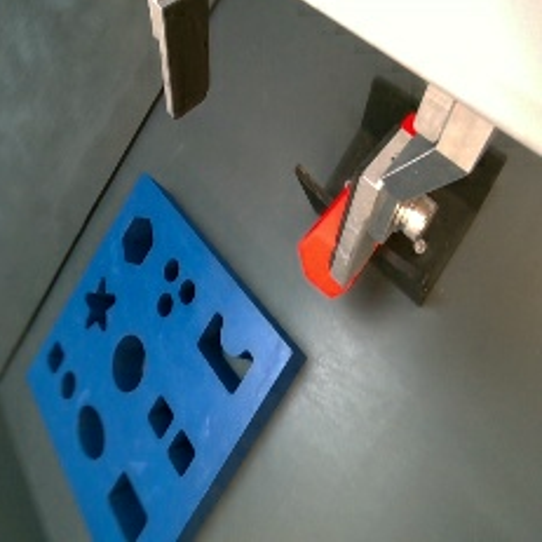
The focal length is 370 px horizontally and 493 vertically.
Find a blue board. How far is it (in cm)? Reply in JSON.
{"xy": [158, 376], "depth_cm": 35.3}
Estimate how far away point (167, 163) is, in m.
0.470
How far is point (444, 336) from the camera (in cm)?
30.4
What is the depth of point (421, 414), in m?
0.300
